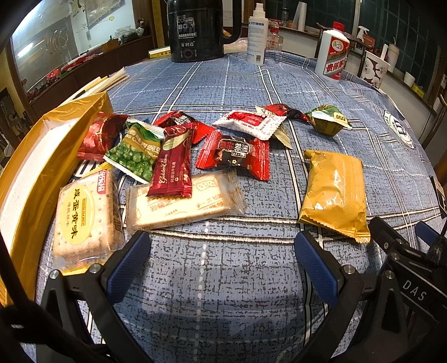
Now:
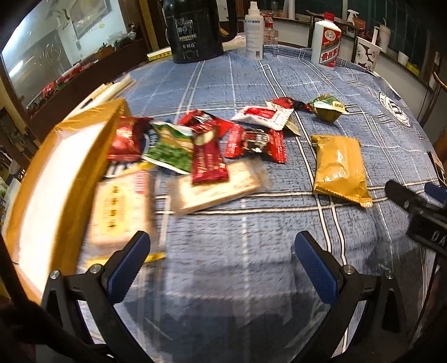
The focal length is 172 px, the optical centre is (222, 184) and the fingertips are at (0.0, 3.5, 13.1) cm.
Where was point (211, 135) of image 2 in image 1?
[181, 139]
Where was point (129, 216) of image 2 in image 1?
[90, 221]
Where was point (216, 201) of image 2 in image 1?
[173, 221]
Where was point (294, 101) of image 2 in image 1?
[290, 109]
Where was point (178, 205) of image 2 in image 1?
[132, 220]
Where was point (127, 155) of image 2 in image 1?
[96, 154]
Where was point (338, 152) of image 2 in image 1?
[336, 173]
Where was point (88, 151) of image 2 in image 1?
[58, 145]
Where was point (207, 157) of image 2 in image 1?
[171, 166]
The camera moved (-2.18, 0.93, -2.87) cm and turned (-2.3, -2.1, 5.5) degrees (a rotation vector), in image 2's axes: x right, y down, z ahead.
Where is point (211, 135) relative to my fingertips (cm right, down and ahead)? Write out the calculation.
Same point in image 1: (181, 139)
Lens distortion: small
Without the rotation = (181, 139) rotated by (2.3, 2.1, -5.5) degrees = (183, 136)
Shift in x = 183 − 211 = -28 px
Pixels from centre = 183 − 222 = -39 px
Depth = (focal length × move right − pixels from centre × move ahead) ÷ shift = (172 × (-2.18) − (-39) × (-2.87)) ÷ (-28) = (-374.96 − 111.93) ÷ (-28) = -486.89 ÷ (-28) = 17.4 cm
Right of the camera = (x − centre x) × depth ÷ focal length = (211 − 222) × 17.4 ÷ 172 = -1.1 cm
Down from the camera = (y − centre y) × depth ÷ focal length = (135 − 184) × 17.4 ÷ 172 = -5.0 cm
From the fingertips = (right, down, depth) − fingertips = (-1.1, -5.0, 17.4) − (0.0, 3.5, 13.1) = (-1.1, -8.5, 4.3) cm
Between the fingers? no
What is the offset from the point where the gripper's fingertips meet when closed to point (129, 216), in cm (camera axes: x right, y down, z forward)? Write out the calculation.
Same point in image 1: (90, 221)
Lens distortion: too large to triangulate
Depth ≈ 13.1 cm
Right of the camera ≈ -8.0 cm
Down from the camera ≈ 2.8 cm
From the fingertips = (right, down, depth) − fingertips = (-8.0, 2.8, 13.1) − (0.0, 3.5, 13.1) = (-8.0, -0.7, 0.0) cm
Between the fingers? no
